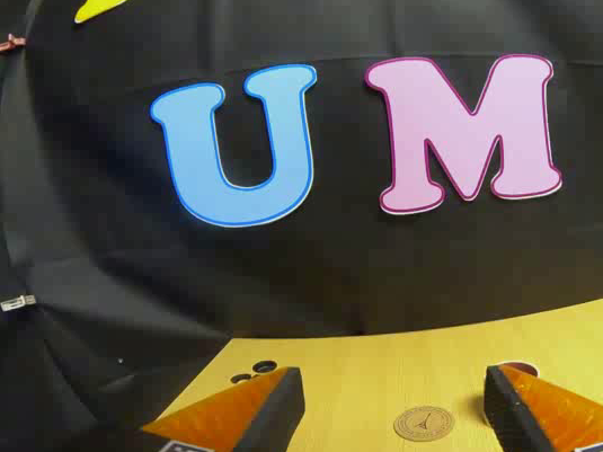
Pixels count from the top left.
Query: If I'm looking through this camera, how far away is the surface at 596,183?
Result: About 52.9 cm.
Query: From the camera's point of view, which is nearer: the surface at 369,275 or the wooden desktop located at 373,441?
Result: It's the wooden desktop located at 373,441.
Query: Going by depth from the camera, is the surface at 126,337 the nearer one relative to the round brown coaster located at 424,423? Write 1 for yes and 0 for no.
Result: 0
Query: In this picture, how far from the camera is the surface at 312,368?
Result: Looks like 67.1 cm.
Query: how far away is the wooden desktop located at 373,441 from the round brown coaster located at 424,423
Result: Approximately 8.3 cm.
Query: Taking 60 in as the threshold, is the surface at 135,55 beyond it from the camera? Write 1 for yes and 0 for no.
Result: 0
